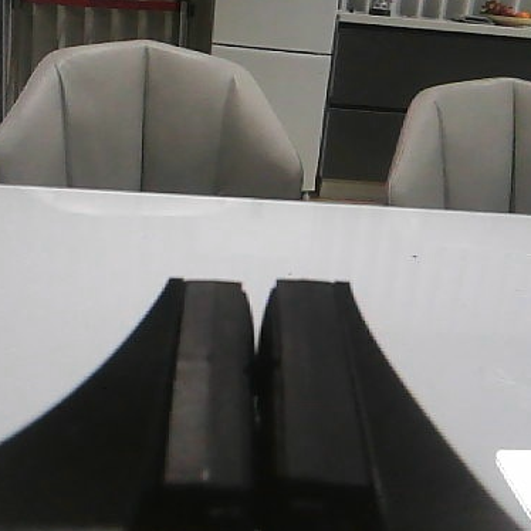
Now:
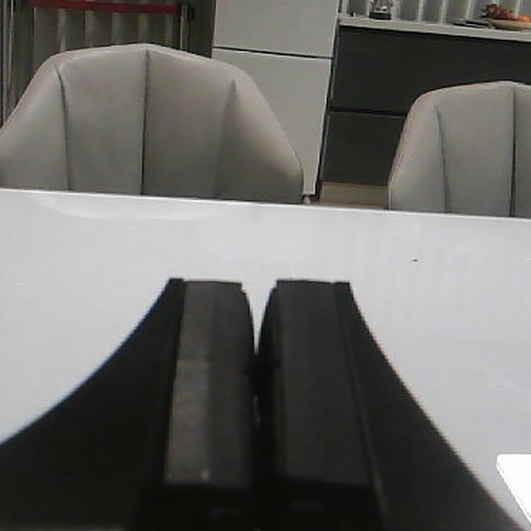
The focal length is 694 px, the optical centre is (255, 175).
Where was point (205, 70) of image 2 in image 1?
[204, 66]
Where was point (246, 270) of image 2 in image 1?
[246, 269]
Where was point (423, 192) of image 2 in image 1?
[423, 188]
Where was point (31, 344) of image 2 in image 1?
[31, 340]
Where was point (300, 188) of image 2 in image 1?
[299, 184]
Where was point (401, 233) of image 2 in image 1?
[400, 229]
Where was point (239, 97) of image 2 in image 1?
[238, 93]
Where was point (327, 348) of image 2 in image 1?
on the gripper
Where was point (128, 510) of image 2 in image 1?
on the gripper
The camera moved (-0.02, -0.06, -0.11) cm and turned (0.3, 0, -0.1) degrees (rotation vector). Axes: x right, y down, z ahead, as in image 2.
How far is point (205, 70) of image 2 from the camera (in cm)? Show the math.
Same point in image 1: (204, 66)
Lens distortion: small
Corrected for the turn = (204, 66) rotated by (-0.3, 0, 0.1) degrees = (204, 70)
Parallax in x = 204 - 205 = -1 px, too small to triangulate
Depth by eye: about 118.0 cm
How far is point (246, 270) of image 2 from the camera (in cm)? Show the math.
Same point in image 1: (246, 269)
Lens distortion: small
Corrected for the turn = (246, 269) rotated by (-0.3, 0, 0.1) degrees = (246, 273)
Parallax in y = 273 - 270 = 3 px, too small to triangulate
Depth by eye: about 71.5 cm
